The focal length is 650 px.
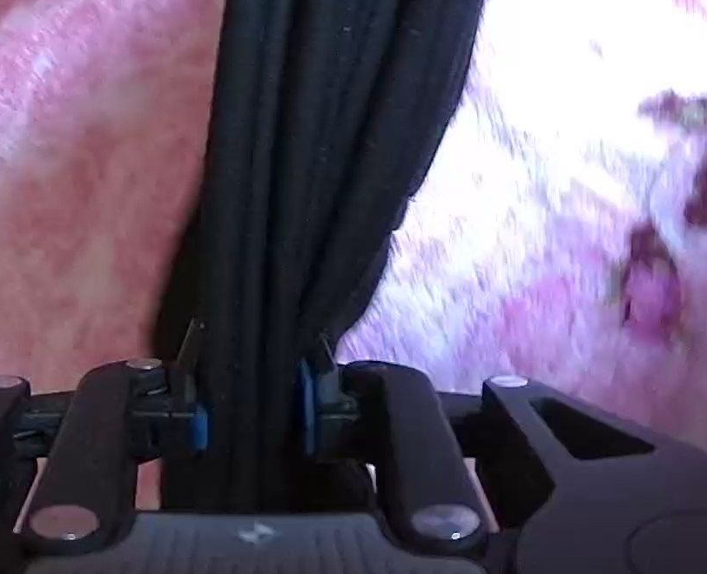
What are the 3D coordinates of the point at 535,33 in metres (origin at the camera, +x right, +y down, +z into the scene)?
(0.092, -0.121, 0.292)

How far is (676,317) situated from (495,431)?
0.638 ft

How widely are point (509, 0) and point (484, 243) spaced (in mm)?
127

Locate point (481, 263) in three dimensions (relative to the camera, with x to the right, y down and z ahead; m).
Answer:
(0.057, -0.009, 0.285)

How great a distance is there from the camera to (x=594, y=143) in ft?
0.90

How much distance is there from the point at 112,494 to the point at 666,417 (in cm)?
23.9

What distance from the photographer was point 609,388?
0.840 ft

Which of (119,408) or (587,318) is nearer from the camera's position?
(119,408)

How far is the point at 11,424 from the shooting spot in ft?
0.27

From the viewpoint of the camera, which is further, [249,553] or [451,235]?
[451,235]

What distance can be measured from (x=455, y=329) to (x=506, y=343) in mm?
24

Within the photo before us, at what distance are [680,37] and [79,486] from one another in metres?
0.30

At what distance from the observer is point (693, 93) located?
0.26m

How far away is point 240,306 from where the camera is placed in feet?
0.37

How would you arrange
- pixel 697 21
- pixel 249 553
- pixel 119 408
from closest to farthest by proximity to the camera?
1. pixel 249 553
2. pixel 119 408
3. pixel 697 21

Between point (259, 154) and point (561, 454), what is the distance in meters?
0.07

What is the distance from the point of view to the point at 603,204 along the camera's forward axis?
0.27 m

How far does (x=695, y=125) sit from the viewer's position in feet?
0.84

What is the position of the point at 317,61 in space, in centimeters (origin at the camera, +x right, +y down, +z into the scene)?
(-0.6, -3.8, 10.6)

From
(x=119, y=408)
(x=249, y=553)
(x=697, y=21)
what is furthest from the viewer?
(x=697, y=21)

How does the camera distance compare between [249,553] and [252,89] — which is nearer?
[249,553]

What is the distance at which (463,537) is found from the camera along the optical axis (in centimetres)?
6.5

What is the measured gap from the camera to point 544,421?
0.10 m
